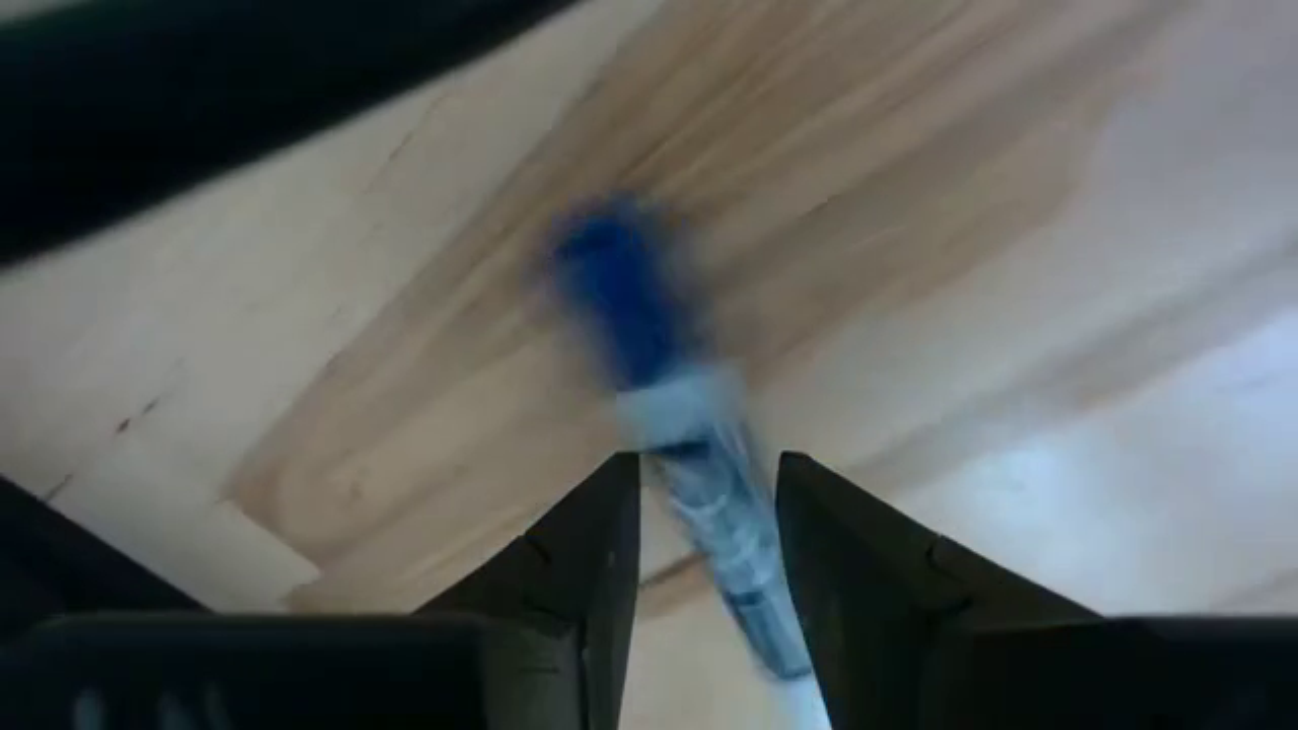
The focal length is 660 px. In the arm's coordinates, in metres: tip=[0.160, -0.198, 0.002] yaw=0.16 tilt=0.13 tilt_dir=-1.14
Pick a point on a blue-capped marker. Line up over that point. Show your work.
Blue-capped marker: at (680, 465)
Spot straight below the gripper: (709, 459)
Offset right in the picture ≈ -0.005 m
Offset up in the picture ≈ -0.001 m
Picture right, in the arm's axes = (cos(yaw), sin(yaw)) = (cos(0.16), sin(0.16)) = (0.987, 0.159)
Picture up, in the arm's axes = (-sin(yaw), cos(yaw)) = (-0.159, 0.987)
Move = offset right × picture right + offset up × picture up = -0.005 × (0.987, 0.159) + (-0.001) × (-0.159, 0.987) = (-0.005, -0.002) m
Goal = tip + move = (0.160, -0.198) + (-0.005, -0.002) = (0.155, -0.200) m
Length of the move = √((-0.005)² + (-0.002)²) = 0.005 m
Lined up already (within 0.02 m)? 0.005 < 0.02, so yes
